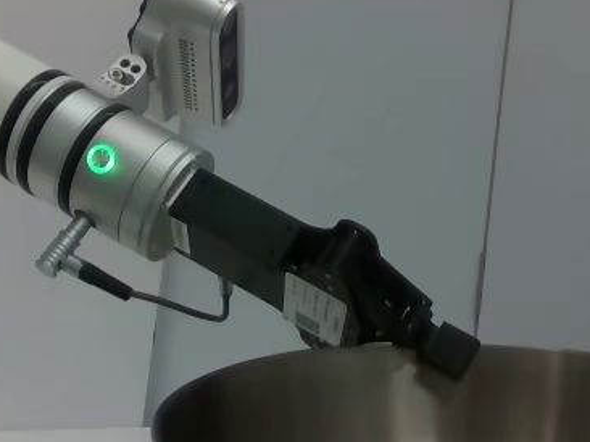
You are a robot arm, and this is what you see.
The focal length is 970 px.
Depth reading at point (342, 265)? I need it in millimeters. No need to be exact.
=> 421 mm
which one is more distant point (548, 171) or point (71, 315)
=> Point (71, 315)
Is point (508, 133) nearer the camera than point (50, 383), or is it the reverse?
=> Point (508, 133)
